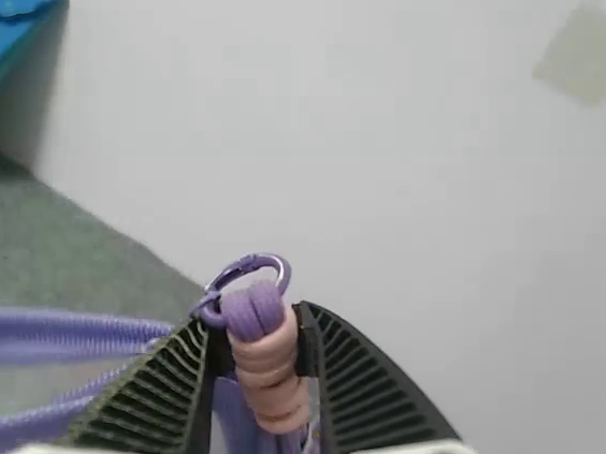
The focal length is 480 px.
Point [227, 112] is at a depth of 48.4 cm.
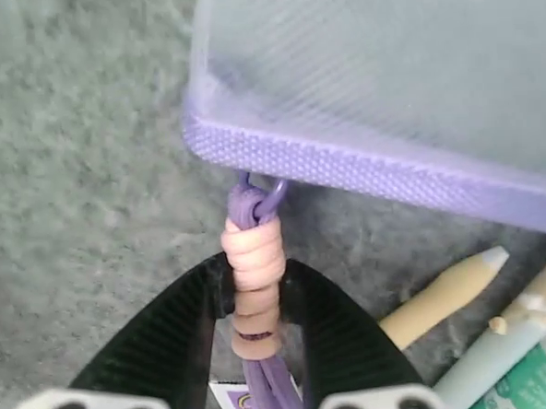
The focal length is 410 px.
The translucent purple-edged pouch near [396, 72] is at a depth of 10.5 cm.
